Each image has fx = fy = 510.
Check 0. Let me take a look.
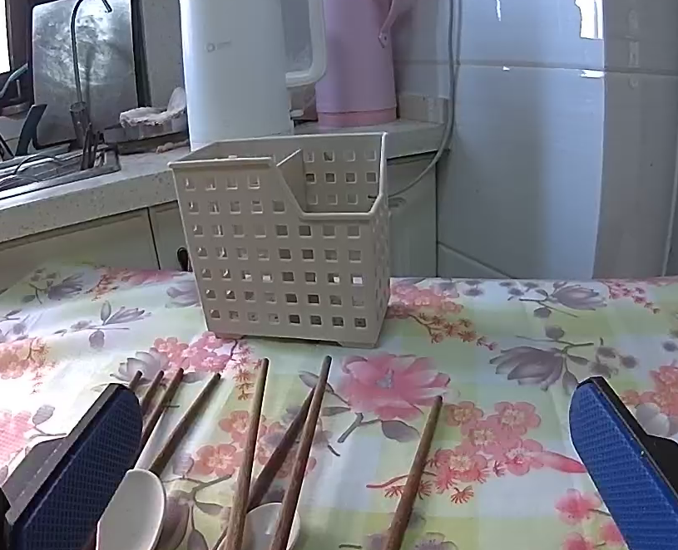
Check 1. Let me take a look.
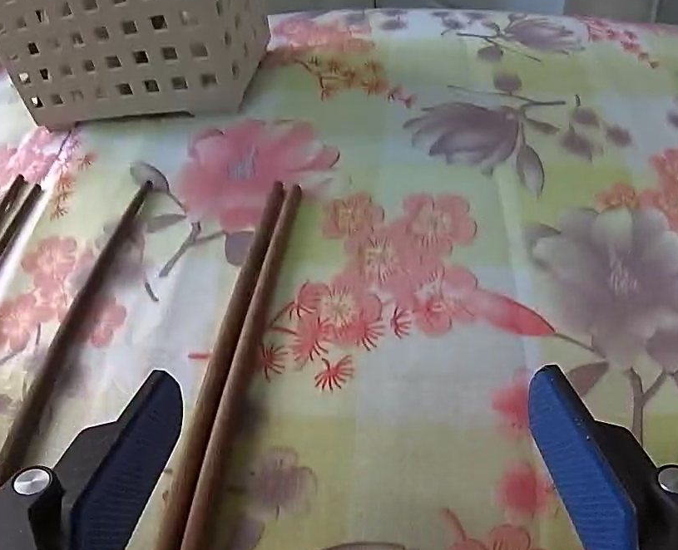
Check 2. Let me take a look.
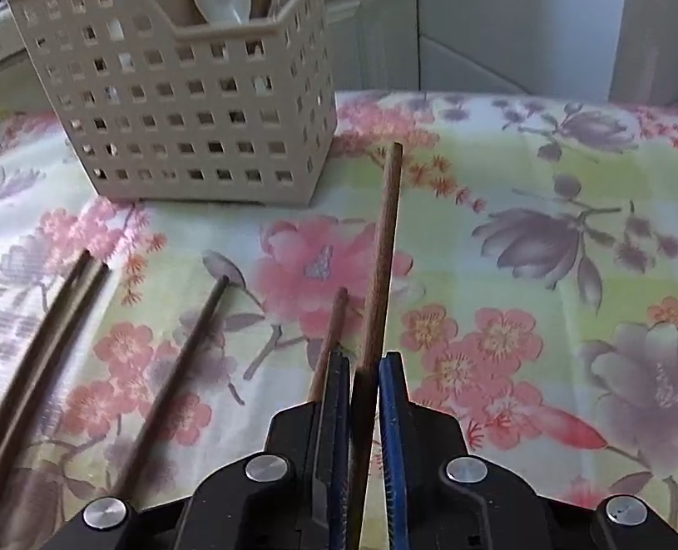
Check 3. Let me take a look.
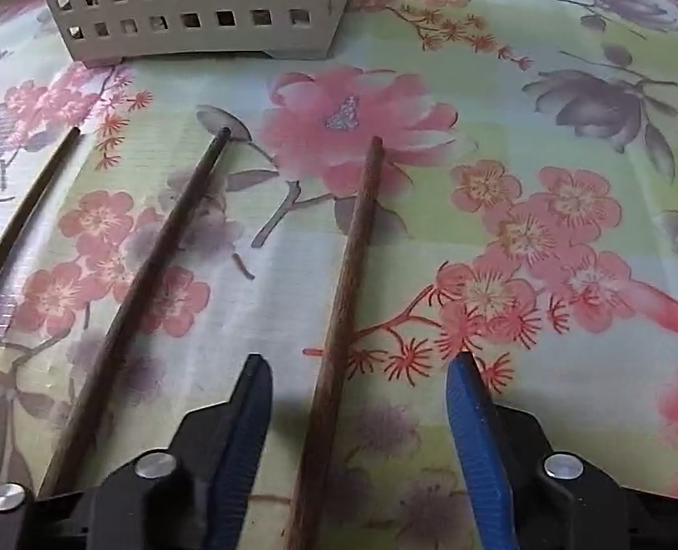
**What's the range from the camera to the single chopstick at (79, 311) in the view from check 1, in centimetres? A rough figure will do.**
19 cm or so.

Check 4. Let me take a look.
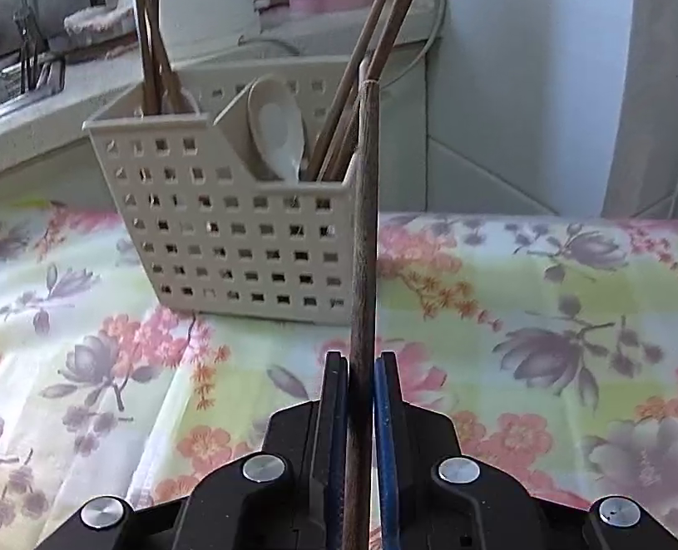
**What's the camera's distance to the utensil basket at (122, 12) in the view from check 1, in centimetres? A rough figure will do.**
Depth: 21 cm.

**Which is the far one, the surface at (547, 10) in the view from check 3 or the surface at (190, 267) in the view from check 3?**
The farther one is the surface at (547, 10) in the view from check 3.

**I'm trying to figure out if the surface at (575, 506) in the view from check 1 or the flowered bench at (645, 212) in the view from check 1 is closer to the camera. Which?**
The surface at (575, 506) in the view from check 1 is nearer the lens.

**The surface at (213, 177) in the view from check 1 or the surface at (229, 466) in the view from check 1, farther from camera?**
The surface at (213, 177) in the view from check 1.

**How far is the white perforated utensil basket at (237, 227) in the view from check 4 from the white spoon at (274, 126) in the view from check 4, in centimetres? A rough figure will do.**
Straight line: 7 cm.

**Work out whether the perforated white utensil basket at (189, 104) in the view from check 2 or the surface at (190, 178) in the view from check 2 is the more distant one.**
The surface at (190, 178) in the view from check 2 lies farther out.

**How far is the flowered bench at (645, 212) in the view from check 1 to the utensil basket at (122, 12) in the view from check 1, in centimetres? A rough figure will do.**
25 cm or so.

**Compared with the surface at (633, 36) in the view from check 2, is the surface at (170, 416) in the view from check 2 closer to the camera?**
yes

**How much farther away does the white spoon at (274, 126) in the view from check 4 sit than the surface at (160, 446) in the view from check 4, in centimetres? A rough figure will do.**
By about 4 cm.

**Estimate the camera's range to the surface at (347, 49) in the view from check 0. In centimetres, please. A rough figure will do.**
Its depth is about 75 cm.

